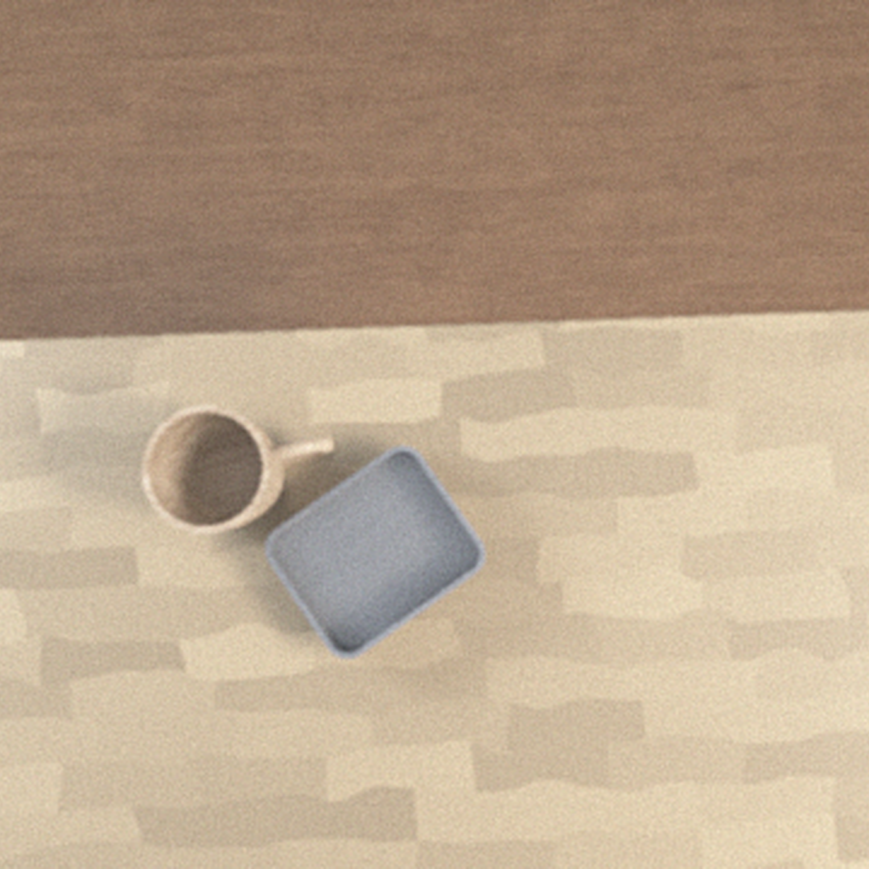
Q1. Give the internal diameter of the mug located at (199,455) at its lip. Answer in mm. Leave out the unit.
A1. 68

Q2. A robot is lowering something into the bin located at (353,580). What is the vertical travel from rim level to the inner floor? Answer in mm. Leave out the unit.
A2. 29

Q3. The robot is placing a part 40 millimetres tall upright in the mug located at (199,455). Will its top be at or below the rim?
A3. yes

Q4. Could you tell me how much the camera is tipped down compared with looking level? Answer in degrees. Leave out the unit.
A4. 85

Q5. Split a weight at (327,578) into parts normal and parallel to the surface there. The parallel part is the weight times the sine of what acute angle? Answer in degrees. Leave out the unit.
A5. 0

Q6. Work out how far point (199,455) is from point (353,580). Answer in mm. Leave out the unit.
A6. 135

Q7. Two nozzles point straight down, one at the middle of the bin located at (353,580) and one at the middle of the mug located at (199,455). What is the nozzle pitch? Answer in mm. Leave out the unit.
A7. 110

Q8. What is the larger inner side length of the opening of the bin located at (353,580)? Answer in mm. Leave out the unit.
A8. 112

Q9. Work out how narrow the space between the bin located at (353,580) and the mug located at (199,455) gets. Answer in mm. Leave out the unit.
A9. 14

